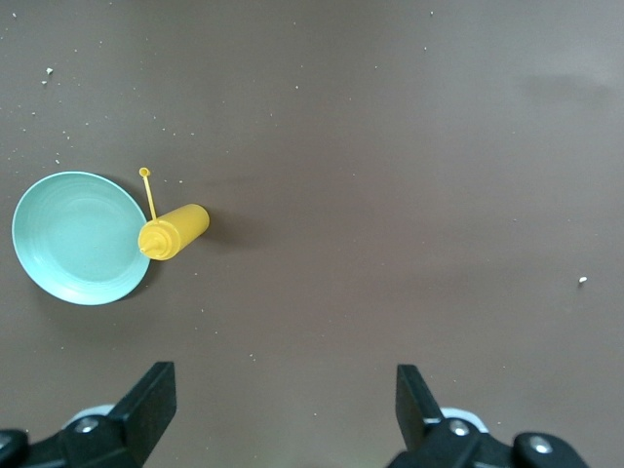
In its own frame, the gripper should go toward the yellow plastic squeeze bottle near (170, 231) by 5.9 inches left and 1.3 inches up.
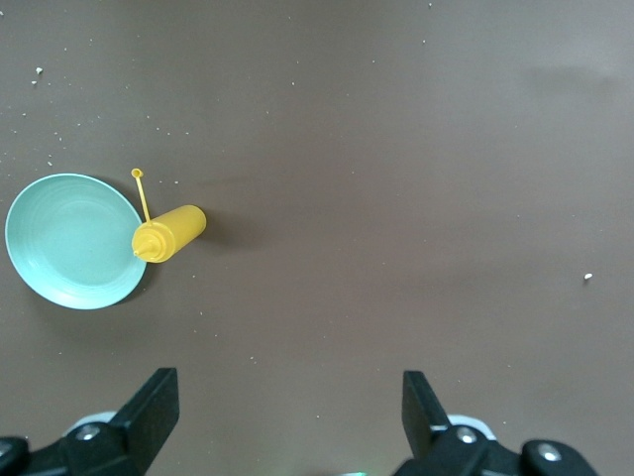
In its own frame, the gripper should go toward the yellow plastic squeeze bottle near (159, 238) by 6.3 inches left and 1.2 inches up.
